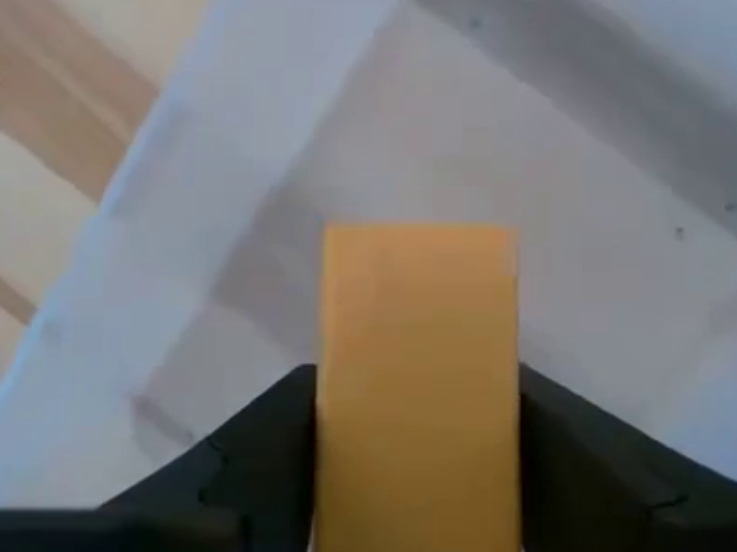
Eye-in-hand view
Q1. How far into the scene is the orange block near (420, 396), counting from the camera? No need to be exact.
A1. It's 85 millimeters away.

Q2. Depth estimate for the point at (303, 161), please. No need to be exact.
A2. About 156 millimeters.

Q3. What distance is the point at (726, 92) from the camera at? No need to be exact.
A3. The depth is 143 millimeters.

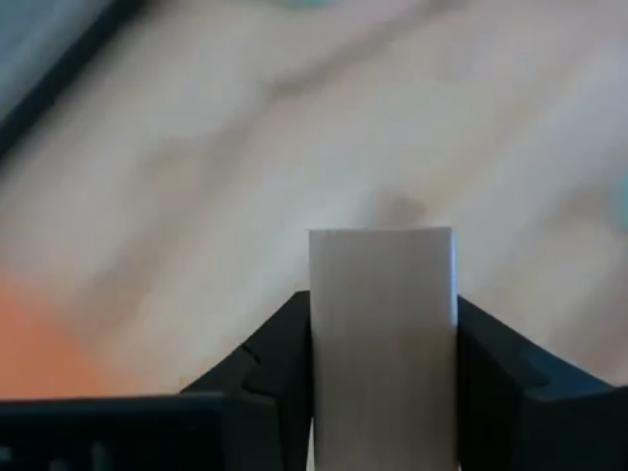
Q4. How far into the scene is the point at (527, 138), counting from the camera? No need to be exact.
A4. It's 243 millimeters away.

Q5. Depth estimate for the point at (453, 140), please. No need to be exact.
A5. About 251 millimeters.

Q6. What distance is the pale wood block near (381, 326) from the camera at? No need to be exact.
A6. The depth is 82 millimeters.

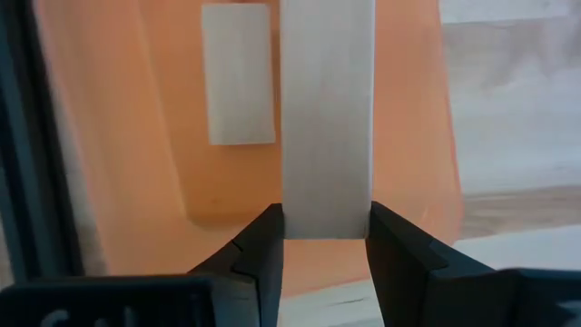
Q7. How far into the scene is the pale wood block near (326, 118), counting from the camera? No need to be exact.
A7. It's 96 millimeters away.

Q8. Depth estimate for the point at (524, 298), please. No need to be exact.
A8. About 38 millimeters.

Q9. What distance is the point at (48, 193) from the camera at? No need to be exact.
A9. The depth is 154 millimeters.

